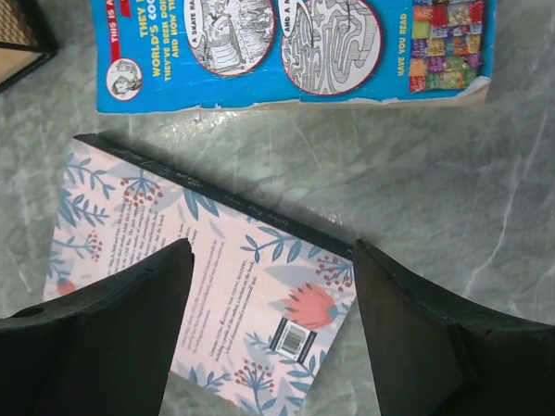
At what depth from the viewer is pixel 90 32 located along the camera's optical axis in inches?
8.94

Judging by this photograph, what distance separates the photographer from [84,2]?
0.729 feet

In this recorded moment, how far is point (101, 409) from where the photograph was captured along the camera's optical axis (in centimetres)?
8.1

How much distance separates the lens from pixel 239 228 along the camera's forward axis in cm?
21.0

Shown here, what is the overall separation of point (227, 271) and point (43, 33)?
0.625 feet

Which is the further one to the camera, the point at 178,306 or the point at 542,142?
the point at 542,142

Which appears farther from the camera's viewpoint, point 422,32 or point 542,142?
point 542,142

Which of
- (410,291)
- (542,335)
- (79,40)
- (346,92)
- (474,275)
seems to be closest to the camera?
(542,335)

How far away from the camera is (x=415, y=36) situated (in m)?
0.153

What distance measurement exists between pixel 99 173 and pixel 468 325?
0.734 ft

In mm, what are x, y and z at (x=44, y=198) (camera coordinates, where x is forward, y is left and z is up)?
(278, 178, 7)

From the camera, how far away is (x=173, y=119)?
0.228m

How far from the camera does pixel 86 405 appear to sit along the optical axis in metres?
0.076

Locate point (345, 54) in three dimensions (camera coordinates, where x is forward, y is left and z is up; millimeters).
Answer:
(163, -31, 70)

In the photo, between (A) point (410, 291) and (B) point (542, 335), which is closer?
(B) point (542, 335)

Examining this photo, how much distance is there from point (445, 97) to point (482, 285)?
0.117 metres

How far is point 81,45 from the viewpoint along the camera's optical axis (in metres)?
0.231

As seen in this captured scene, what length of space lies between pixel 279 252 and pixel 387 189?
0.232 feet

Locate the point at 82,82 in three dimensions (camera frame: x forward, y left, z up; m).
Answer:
(0.239, 0.128, 0.082)

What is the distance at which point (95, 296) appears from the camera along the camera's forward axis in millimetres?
88

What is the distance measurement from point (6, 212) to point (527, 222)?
366 millimetres

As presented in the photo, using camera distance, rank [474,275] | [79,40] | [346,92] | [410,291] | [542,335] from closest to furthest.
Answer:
1. [542,335]
2. [410,291]
3. [346,92]
4. [474,275]
5. [79,40]

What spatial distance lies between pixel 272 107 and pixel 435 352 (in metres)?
0.134
